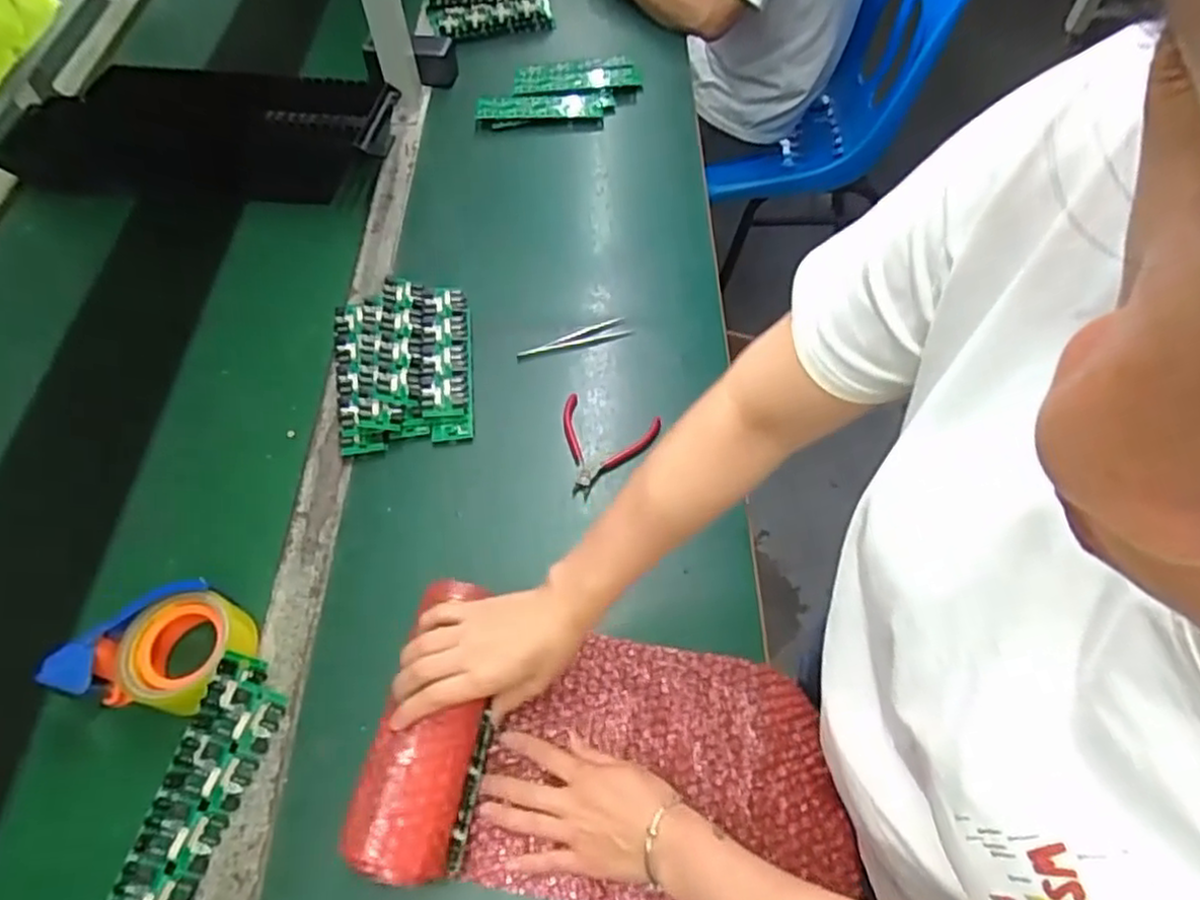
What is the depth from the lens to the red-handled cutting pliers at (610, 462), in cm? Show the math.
Opposite edges: (574, 393), (574, 496)
Real span across the view: about 10.4 cm
Apparent span = 496 - 393 = 103 px
Focal length: about 710 px
Depth = focal length * real span / apparent span = 710 * 10.4 / 103 = 71.7 cm
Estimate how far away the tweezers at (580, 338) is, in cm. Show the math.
Opposite edges: (516, 357), (625, 325)
Real span across the view: about 12.7 cm
Apparent span = sqrt((625 - 516)^2 + (357 - 325)^2) = 114 px
Depth = focal length * real span / apparent span = 710 * 12.7 / 114 = 79.1 cm
